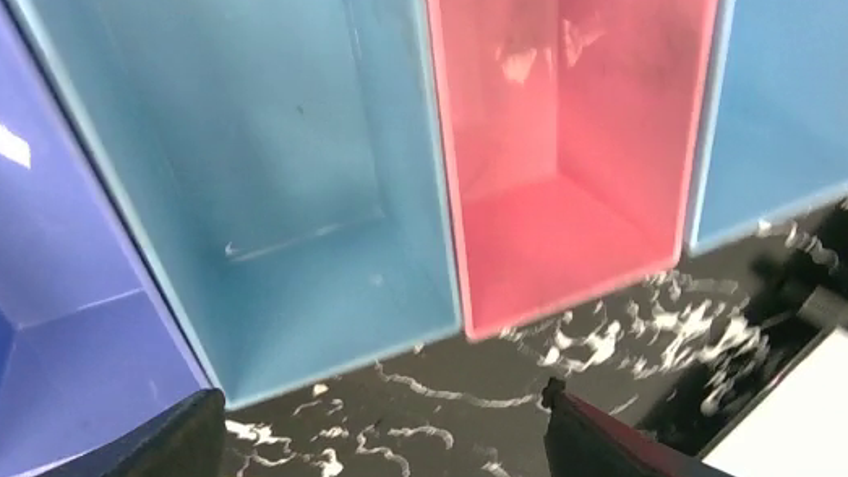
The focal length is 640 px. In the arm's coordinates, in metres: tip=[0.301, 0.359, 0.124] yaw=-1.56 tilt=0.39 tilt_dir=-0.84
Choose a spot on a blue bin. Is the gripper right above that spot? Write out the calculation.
Blue bin: at (805, 78)
Going straight down, the gripper lands at: (298, 218)
Gap right in the picture: about 0.170 m
Gap up in the picture: about 0.045 m
Picture right, in the arm's axes = (cos(yaw), sin(yaw)) = (cos(-1.56), sin(-1.56)) = (0.011, -1.000)
Picture up, in the arm's axes = (-sin(yaw), cos(yaw)) = (1.000, 0.011)
Move = gap right * picture right + gap up * picture up = 0.170 * (0.011, -1.000) + 0.045 * (1.000, 0.011) = (0.047, -0.170) m
New position = tip + move = (0.301, 0.359) + (0.047, -0.170) = (0.348, 0.189) m
Distance to move = sqrt(0.047^2 + (-0.170)^2) = 0.176 m
Lined up (within 0.02 m)? 0.176 >= 0.02, so no
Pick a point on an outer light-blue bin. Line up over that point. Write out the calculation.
Outer light-blue bin: at (239, 70)
Going straight down, the gripper lands at: (298, 218)
Gap right in the picture: about -0.014 m
Gap up in the picture: about 0.053 m
Picture right, in the arm's axes = (cos(yaw), sin(yaw)) = (cos(-1.56), sin(-1.56)) = (0.011, -1.000)
Picture up, in the arm's axes = (-sin(yaw), cos(yaw)) = (1.000, 0.011)
Move = gap right * picture right + gap up * picture up = -0.014 * (0.011, -1.000) + 0.053 * (1.000, 0.011) = (0.053, 0.015) m
New position = tip + move = (0.301, 0.359) + (0.053, 0.015) = (0.354, 0.374) m
Distance to move = sqrt(0.053^2 + 0.015^2) = 0.055 m
Lined up before the move (within 0.02 m)? 0.055 >= 0.02, so no
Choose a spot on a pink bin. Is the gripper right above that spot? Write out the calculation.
Pink bin: at (573, 28)
Going straight down, the gripper lands at: (298, 218)
Gap right in the picture: about 0.094 m
Gap up in the picture: about 0.061 m
Picture right, in the arm's axes = (cos(yaw), sin(yaw)) = (cos(-1.56), sin(-1.56)) = (0.011, -1.000)
Picture up, in the arm's axes = (-sin(yaw), cos(yaw)) = (1.000, 0.011)
Move = gap right * picture right + gap up * picture up = 0.094 * (0.011, -1.000) + 0.061 * (1.000, 0.011) = (0.062, -0.093) m
New position = tip + move = (0.301, 0.359) + (0.062, -0.093) = (0.363, 0.266) m
Distance to move = sqrt(0.062^2 + (-0.093)^2) = 0.112 m
Lined up (within 0.02 m)? 0.112 >= 0.02, so no
